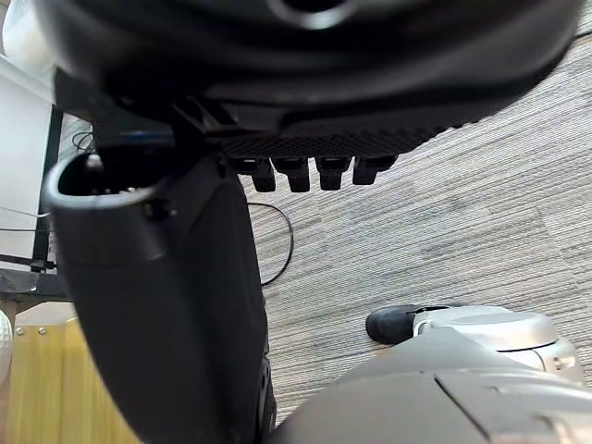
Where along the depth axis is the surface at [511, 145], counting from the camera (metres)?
It's about 0.528 metres away.

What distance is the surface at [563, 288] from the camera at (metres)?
Maybe 0.448 metres.

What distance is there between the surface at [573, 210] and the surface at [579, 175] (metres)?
Close to 0.065 metres.

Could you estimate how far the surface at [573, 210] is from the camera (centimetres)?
About 46.7 centimetres from the camera.

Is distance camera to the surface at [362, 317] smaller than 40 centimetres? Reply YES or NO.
NO

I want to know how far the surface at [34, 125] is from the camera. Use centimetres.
It's about 117.6 centimetres away.

